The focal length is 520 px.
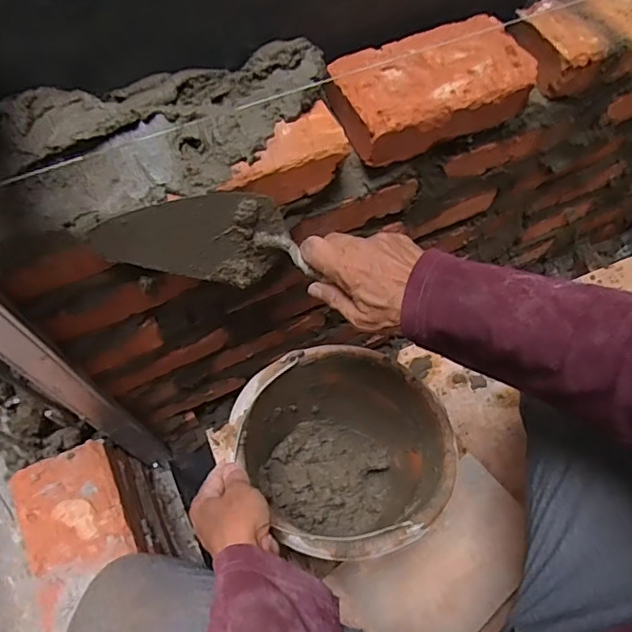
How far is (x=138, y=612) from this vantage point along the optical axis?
41.0cm

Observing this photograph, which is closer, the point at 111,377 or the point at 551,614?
the point at 551,614

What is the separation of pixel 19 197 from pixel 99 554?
36.6cm

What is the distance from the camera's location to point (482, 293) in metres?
0.396

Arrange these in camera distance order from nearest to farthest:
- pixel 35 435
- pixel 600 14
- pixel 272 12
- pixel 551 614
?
pixel 551 614 < pixel 272 12 < pixel 600 14 < pixel 35 435

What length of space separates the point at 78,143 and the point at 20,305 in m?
0.133

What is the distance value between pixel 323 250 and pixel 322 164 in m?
0.085

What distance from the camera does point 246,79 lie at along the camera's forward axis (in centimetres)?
47.5

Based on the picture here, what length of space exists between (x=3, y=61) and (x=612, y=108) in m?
0.603

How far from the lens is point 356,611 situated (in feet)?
2.060

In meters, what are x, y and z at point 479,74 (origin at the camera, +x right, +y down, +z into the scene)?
(0.157, -0.230, 0.506)

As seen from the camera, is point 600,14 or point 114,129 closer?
point 114,129

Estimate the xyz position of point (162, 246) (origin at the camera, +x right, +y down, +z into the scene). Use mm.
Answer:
(-126, -56, 448)

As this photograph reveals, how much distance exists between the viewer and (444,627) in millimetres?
612

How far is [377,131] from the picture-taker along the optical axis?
0.470 metres

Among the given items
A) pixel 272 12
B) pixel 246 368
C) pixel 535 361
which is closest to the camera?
pixel 535 361

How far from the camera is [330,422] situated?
0.721 m

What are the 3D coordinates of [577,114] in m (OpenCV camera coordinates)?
(0.297, -0.227, 0.588)

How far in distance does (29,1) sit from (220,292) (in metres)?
0.277

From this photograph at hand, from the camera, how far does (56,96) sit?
1.418 feet

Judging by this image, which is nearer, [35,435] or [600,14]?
[600,14]

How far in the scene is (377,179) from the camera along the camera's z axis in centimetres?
52.2

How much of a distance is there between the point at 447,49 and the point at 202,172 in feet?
0.893
